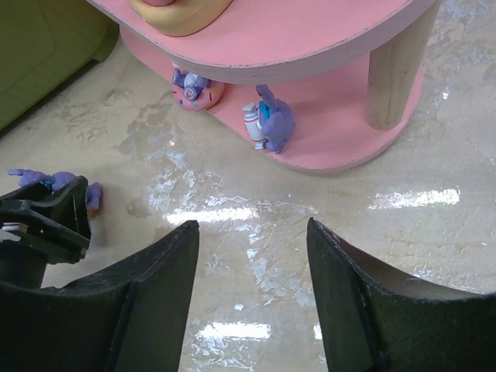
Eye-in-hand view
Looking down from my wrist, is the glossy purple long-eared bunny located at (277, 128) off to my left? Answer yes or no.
no
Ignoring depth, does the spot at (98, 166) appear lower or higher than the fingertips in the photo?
higher
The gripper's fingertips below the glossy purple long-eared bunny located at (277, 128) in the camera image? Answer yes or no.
yes
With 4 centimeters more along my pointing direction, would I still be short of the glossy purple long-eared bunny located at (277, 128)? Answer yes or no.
yes
